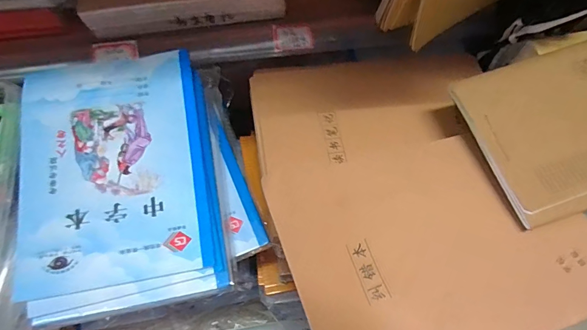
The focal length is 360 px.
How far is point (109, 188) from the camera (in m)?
0.285
